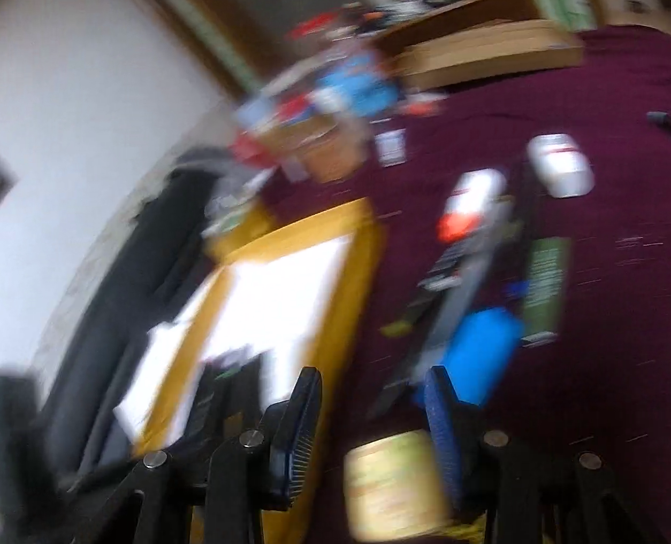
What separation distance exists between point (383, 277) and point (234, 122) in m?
1.82

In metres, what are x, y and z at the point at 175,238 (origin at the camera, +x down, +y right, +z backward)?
(-0.151, -0.683, -1.285)

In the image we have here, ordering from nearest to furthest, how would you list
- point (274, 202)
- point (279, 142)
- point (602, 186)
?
1. point (602, 186)
2. point (279, 142)
3. point (274, 202)

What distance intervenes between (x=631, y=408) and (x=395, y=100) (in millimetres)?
562

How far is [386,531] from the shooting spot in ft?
0.42

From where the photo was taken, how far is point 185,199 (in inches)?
52.96

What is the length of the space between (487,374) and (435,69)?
46.6 centimetres

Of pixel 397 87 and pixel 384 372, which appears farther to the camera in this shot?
pixel 397 87

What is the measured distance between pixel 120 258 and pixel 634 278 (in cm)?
149.3

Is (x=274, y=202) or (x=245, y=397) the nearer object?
(x=245, y=397)

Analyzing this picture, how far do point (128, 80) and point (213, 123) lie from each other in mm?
587

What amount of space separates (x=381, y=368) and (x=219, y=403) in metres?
0.16

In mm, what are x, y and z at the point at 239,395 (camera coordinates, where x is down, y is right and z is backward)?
(110, -88, -274)

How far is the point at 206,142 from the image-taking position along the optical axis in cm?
162.1

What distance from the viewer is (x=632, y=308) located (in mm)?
136

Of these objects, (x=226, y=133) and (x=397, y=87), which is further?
(x=226, y=133)

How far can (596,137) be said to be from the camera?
0.23 metres

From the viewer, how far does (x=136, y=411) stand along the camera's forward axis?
39.4 centimetres

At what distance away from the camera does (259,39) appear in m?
1.36

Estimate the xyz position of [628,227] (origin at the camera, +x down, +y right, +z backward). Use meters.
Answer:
(-0.037, 0.207, -0.164)

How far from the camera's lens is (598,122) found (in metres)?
0.24

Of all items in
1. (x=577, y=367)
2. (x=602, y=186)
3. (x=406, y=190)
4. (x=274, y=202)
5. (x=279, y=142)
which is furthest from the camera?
(x=274, y=202)

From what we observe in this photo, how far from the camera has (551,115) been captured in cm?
28.9
